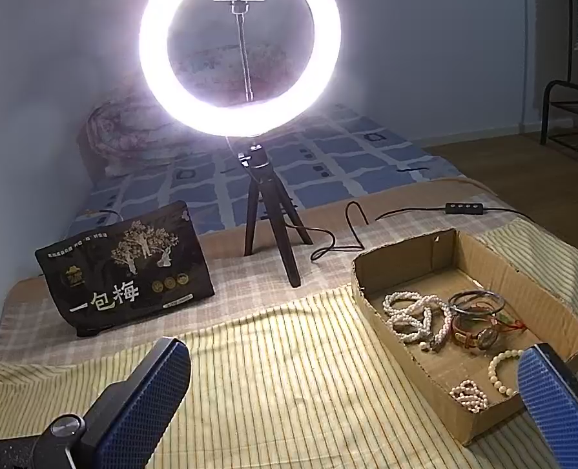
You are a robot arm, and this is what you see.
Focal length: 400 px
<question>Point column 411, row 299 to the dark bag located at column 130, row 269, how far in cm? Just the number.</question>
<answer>38.1</answer>
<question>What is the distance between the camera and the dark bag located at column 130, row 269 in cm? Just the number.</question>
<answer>52.7</answer>
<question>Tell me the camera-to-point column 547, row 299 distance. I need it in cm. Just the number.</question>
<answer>36.4</answer>
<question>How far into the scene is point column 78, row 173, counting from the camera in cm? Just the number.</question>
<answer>113.2</answer>
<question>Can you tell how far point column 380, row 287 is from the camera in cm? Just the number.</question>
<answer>51.0</answer>
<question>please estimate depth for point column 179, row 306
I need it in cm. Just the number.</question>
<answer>56.7</answer>
